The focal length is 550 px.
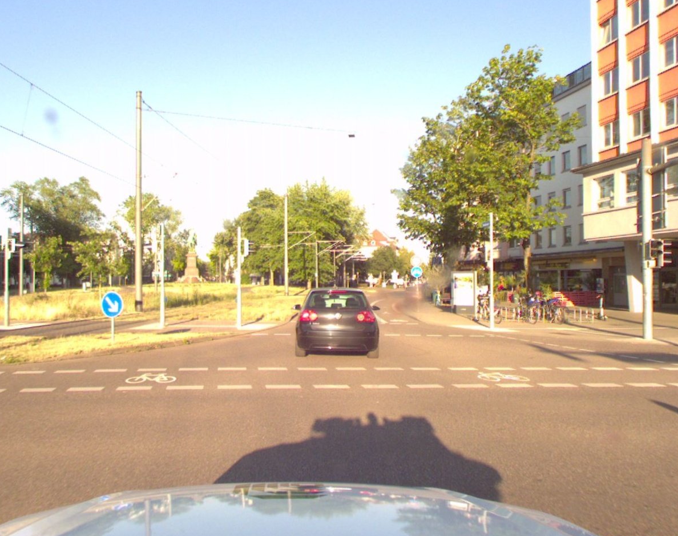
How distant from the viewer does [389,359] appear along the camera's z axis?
1118cm

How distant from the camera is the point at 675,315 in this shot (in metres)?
29.7

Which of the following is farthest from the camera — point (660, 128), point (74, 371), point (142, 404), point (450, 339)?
point (660, 128)

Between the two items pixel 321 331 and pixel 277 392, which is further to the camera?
pixel 321 331

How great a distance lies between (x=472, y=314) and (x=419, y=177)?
660 inches

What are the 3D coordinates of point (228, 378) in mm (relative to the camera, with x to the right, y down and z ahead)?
(-1765, 1699, 8422)

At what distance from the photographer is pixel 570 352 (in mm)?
13710

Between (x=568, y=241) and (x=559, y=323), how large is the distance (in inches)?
917

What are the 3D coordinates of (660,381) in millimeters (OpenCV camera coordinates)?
(4972, 1774, 9472)

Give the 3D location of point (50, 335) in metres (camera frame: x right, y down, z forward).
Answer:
(-8.30, 1.90, 14.87)

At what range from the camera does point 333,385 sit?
8.09 meters

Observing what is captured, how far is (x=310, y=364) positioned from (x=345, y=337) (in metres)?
1.01

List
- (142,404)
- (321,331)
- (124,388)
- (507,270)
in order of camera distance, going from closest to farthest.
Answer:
(142,404) < (124,388) < (321,331) < (507,270)

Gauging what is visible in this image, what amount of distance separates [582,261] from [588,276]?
2.25 meters

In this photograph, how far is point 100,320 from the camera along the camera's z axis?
2109 centimetres

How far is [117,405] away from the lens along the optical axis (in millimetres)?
6454

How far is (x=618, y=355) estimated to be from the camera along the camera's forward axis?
43.2 feet

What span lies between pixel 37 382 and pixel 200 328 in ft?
32.1

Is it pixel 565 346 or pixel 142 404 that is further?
pixel 565 346

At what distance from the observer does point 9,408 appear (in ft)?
20.1

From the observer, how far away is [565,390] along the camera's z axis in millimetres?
8299

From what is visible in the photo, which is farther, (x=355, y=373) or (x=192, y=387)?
(x=355, y=373)

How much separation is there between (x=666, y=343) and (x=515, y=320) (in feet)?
28.9
